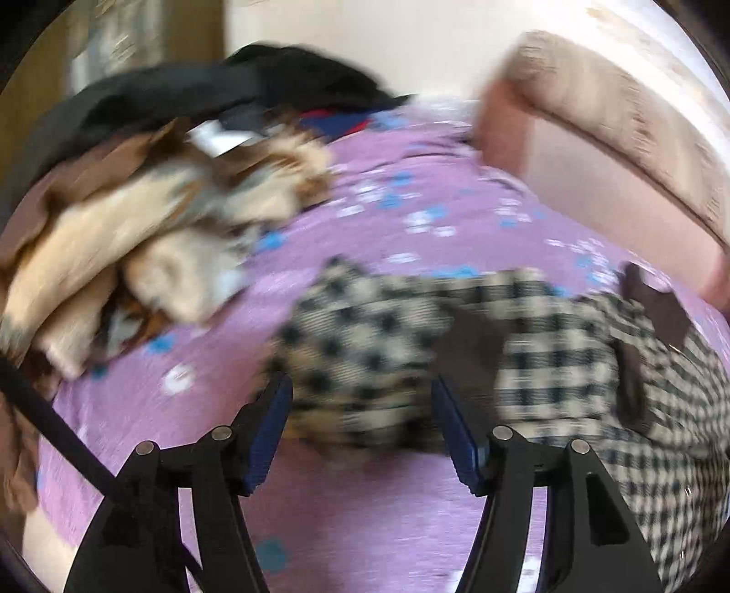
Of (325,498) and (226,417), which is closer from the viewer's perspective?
(325,498)

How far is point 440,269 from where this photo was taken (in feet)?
0.83

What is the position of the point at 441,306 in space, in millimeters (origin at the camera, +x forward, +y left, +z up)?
(172, -49, -1)

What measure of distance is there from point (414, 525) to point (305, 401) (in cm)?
9.4

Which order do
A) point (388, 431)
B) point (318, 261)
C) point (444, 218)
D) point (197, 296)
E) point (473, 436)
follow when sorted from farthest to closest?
point (444, 218)
point (318, 261)
point (197, 296)
point (388, 431)
point (473, 436)

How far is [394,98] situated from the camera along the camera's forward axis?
1.817 ft

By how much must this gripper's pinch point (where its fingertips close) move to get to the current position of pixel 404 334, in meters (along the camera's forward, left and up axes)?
(0.039, -0.026, 0.017)

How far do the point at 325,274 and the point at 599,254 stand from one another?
1.374 ft

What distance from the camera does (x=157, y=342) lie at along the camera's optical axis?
0.18m

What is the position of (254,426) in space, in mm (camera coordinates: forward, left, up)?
(76, 33, -37)

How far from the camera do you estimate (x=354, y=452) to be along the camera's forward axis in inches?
5.69

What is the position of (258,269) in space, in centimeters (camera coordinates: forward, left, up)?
(23.6, 9.2, 3.1)

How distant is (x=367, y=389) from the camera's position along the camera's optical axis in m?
0.15

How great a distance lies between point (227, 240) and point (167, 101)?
153 mm

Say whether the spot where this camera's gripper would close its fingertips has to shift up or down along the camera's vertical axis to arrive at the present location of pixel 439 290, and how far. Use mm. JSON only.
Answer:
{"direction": "up", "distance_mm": 46}

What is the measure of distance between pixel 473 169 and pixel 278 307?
425 mm

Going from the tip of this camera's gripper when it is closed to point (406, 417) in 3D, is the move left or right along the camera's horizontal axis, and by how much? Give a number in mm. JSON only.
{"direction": "right", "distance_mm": 21}

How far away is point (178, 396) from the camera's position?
15.2cm

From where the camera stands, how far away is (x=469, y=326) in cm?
16.5

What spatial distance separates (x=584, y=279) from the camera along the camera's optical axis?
0.27 metres

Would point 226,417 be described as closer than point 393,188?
Yes

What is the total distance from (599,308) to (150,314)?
1.282 ft

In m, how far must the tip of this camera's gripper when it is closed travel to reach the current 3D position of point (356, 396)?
0.02

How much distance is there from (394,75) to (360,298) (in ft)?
2.50

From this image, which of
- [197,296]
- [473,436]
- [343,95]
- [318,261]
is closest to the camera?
[473,436]

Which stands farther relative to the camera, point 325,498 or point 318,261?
point 318,261

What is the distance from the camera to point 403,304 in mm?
173
